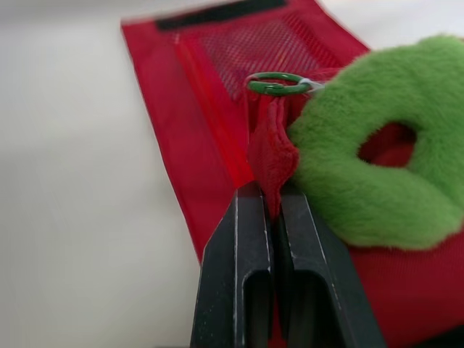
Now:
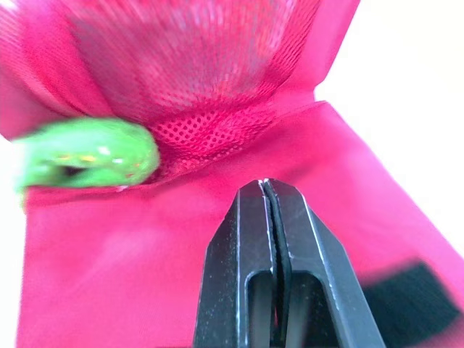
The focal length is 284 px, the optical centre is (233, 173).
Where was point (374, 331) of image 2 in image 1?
on the gripper
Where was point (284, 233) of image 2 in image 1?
on the gripper
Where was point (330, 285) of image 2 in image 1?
on the gripper
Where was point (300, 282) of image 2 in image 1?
on the gripper
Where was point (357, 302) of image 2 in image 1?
on the gripper
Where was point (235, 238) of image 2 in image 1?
on the gripper
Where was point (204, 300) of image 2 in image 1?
on the gripper
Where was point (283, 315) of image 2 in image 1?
on the gripper
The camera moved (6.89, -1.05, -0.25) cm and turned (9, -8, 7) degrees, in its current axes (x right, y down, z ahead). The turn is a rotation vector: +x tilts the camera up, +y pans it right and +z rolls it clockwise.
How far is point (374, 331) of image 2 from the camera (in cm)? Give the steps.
Same point in image 1: it moves with the camera, so can't triangulate
Estimated depth ≈ 5.0 cm
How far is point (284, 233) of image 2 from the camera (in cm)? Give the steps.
Same point in image 1: it moves with the camera, so can't triangulate
Estimated depth ≈ 6.5 cm
